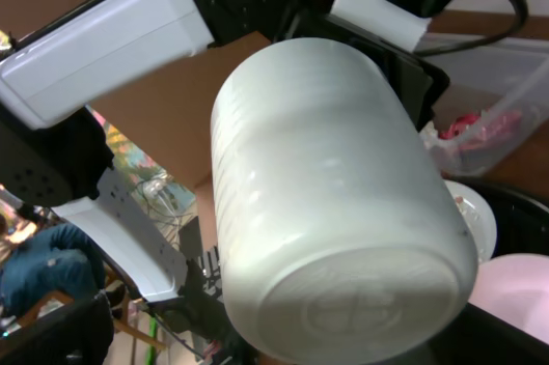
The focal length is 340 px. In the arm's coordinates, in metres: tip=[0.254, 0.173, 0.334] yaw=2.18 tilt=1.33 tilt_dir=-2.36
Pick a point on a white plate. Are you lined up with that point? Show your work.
White plate: at (475, 211)
Going straight down, the gripper lands: below the image
Offset right in the image ≈ 0.090 m
Offset up in the image ≈ 0.259 m
Image right, in the arm's axes = (cos(yaw), sin(yaw)) = (cos(2.18), sin(2.18)) = (-0.572, 0.820)
Image up, in the arm's axes = (-sin(yaw), cos(yaw)) = (-0.820, -0.572)
Move = offset right × image right + offset up × image up = 0.090 × (-0.572, 0.820) + 0.259 × (-0.820, -0.572) = (-0.264, -0.074) m
New position = tip + move = (0.254, 0.173) + (-0.264, -0.074) = (-0.010, 0.099) m
Length of the move = √((-0.264)² + (-0.074)²) = 0.274 m
Lined up (within 0.02 m)? 0.274 ≥ 0.02, so no
